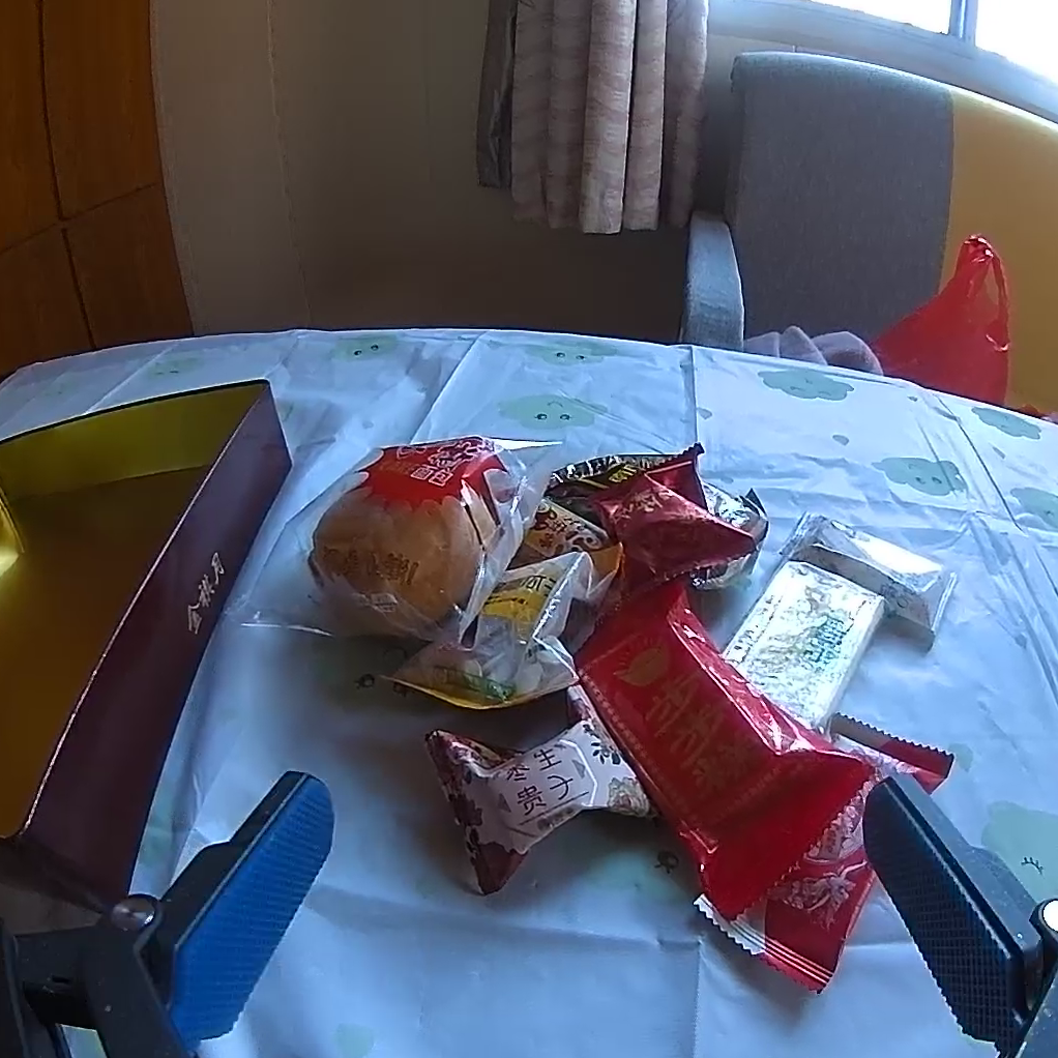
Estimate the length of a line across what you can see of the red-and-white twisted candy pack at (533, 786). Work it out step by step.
True size ≈ 5.5 cm
Edges: (455, 815), (621, 755)
Size in the image = √((621 - 455)² + (815 - 755)²) = 177 px
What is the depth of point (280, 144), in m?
1.130
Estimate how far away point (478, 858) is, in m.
0.177
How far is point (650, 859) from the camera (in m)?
0.187
